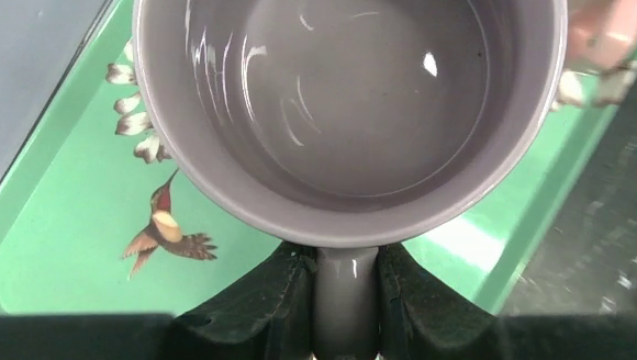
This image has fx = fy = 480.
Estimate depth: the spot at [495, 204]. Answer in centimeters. about 29.5 cm
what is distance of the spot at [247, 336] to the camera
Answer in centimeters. about 6.4 cm
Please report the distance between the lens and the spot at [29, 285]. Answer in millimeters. about 325 mm
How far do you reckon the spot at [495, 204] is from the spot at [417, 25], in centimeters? about 19.7 cm
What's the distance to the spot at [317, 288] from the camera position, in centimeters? about 11.5 cm
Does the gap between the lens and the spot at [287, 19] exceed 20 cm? no
